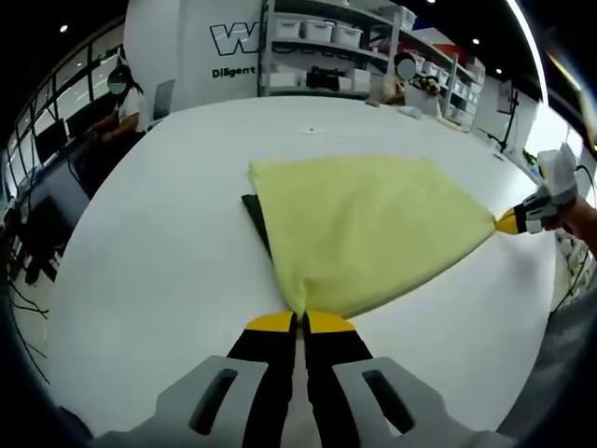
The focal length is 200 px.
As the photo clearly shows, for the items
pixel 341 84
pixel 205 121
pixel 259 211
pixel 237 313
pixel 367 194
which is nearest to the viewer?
pixel 237 313

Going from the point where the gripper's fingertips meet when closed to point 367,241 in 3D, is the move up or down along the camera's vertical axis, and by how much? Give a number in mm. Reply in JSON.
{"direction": "up", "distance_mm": 35}

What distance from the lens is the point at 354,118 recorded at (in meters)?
0.562

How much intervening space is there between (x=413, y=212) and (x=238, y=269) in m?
0.193

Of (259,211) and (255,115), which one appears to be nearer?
(259,211)

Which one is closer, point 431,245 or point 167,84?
point 431,245

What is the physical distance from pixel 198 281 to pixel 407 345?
0.566ft

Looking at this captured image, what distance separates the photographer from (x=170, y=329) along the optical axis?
0.358ft

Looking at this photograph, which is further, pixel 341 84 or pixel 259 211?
pixel 341 84

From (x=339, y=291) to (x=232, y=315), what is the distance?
0.079m

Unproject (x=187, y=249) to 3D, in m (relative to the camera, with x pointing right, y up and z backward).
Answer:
(-0.109, -0.024, -0.164)

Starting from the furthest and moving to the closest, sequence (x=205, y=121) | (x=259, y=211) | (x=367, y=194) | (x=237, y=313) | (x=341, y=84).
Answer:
(x=341, y=84)
(x=205, y=121)
(x=367, y=194)
(x=259, y=211)
(x=237, y=313)

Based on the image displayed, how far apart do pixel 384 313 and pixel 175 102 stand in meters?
2.673

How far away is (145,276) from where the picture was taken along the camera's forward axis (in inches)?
5.36

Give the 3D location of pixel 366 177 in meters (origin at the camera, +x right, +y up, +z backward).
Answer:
(0.085, 0.062, -0.252)

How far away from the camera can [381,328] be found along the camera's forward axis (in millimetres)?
125

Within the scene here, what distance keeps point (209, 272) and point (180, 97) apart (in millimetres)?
2564

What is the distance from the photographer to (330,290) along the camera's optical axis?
0.133 metres

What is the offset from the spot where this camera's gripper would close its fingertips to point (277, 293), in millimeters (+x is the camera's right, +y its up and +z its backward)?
(-17, -2, -18)

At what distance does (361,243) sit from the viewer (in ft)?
0.542

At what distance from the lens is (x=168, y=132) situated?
17.56 inches

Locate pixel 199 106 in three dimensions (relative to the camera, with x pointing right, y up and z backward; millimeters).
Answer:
(-484, 546, -714)

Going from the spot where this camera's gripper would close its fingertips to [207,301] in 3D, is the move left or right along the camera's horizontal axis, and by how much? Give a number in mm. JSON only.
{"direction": "left", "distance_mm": 71}

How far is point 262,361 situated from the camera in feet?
0.206

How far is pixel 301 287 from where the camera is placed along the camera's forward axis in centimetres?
13.3

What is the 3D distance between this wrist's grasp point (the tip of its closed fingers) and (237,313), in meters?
0.047

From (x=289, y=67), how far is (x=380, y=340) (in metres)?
2.339
